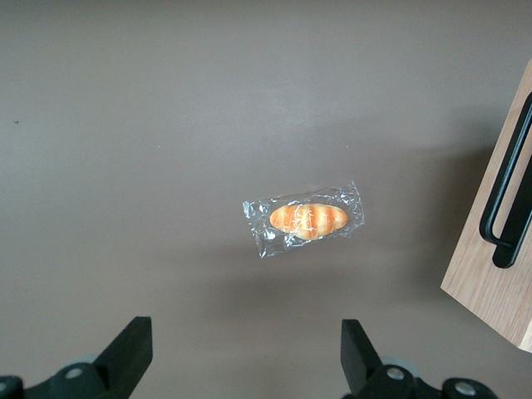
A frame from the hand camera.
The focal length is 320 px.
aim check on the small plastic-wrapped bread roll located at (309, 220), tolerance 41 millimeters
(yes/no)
no
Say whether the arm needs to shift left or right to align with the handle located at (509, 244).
right
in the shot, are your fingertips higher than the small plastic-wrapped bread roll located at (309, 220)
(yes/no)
no
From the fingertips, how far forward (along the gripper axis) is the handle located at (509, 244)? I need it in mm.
around 160 millimeters
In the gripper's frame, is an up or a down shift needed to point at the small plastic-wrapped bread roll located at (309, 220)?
down
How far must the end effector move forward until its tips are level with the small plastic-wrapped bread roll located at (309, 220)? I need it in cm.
around 39.4 centimeters
